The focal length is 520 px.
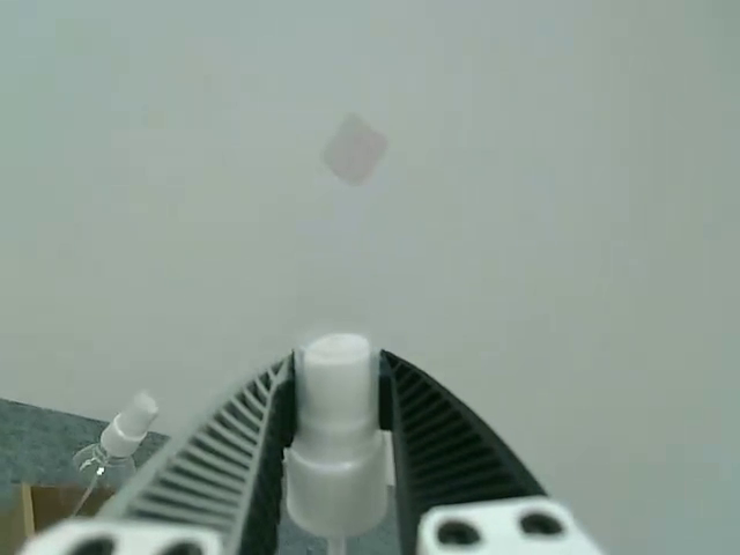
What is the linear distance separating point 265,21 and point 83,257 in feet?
0.868

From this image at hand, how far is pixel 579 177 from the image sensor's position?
602 mm

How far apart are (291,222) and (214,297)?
0.110 m

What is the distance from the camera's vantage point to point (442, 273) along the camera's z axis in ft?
2.003

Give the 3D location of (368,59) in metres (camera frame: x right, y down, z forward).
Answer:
(0.000, -0.208, 0.488)

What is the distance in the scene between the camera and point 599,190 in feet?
2.017

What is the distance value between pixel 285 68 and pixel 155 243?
20.0cm

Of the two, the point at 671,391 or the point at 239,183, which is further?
the point at 671,391

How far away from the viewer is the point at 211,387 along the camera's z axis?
57.5 centimetres

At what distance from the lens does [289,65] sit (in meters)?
0.470

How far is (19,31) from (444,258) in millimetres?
442

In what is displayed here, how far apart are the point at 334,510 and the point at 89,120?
0.422 meters

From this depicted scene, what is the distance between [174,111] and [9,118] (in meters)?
0.124

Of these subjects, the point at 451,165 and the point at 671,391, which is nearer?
the point at 451,165

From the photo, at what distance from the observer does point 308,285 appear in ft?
1.844

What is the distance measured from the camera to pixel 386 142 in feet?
1.729

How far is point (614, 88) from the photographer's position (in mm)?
559

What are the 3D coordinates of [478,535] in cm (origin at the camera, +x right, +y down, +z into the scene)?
(1.5, 3.5, 7.2)

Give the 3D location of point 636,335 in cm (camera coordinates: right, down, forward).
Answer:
(36.3, 7.3, 71.1)

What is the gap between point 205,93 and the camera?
1.494ft

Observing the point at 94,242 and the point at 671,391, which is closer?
the point at 94,242
